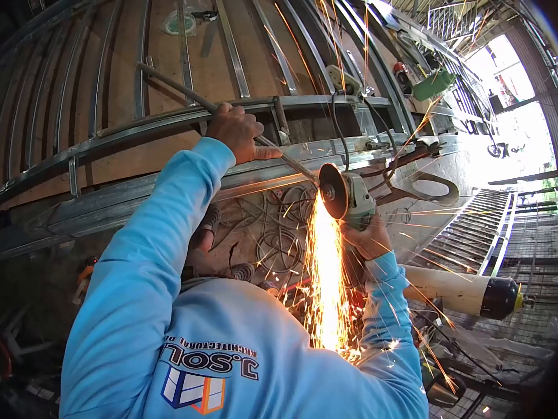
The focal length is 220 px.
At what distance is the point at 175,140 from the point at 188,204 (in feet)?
0.797

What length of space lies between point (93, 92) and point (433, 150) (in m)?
0.869

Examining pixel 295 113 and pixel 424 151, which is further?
pixel 295 113

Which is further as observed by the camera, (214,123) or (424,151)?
(424,151)

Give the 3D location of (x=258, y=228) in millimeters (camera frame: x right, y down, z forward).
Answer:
(-118, 112, 1254)

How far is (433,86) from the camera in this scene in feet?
2.138

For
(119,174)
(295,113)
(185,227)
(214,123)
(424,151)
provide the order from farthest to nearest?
(295,113), (424,151), (119,174), (214,123), (185,227)

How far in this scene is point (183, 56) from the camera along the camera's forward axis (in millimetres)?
363

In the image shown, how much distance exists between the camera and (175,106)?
17.47 inches

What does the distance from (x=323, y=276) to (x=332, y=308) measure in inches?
4.92

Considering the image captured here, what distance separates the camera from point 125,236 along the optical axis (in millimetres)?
216

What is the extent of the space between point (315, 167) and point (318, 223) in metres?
0.119

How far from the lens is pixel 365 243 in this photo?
0.380 metres

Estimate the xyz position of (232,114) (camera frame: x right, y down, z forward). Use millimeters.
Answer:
(-83, -172, 355)

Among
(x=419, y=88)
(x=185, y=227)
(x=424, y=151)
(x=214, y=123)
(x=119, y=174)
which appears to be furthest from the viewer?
(x=419, y=88)

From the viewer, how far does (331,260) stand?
50.2 centimetres

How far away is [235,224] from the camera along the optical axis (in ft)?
3.951

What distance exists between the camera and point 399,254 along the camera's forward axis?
5.222 ft

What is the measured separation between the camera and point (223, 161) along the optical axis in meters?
0.344

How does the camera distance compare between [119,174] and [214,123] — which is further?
[119,174]

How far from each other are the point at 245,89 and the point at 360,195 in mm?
333

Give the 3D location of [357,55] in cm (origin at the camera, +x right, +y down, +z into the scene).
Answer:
(32.1, -59.5, 64.5)

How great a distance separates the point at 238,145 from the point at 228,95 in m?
0.237
